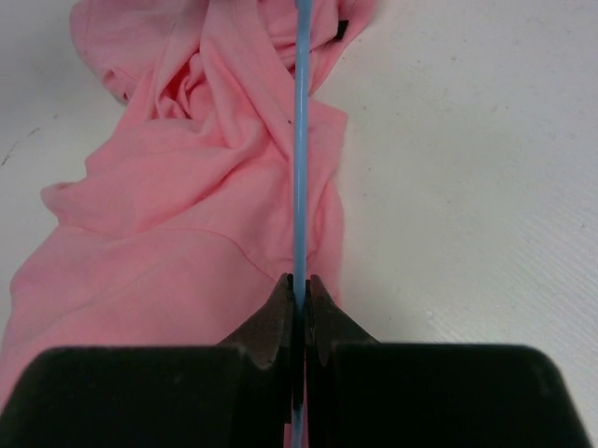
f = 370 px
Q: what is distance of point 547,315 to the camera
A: Approximately 17.3 cm.
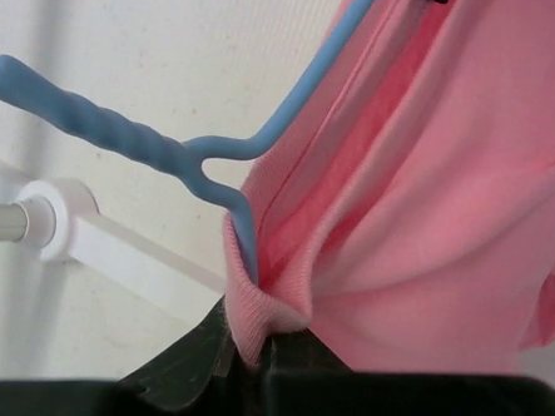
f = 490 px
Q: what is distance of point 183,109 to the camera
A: Approximately 30.6 cm.
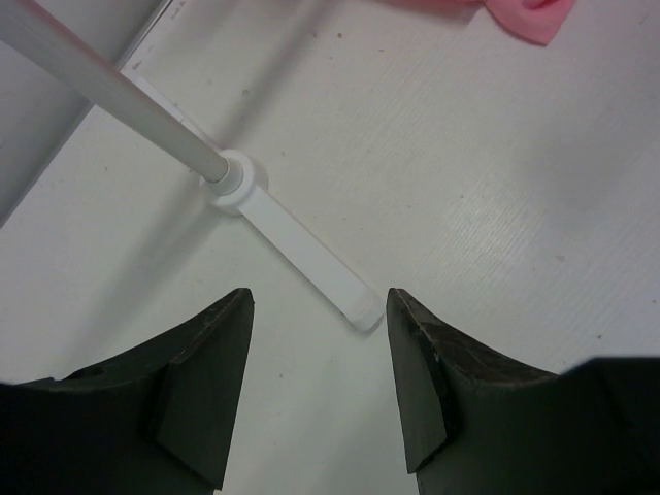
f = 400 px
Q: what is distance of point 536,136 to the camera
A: Approximately 32.3 cm.
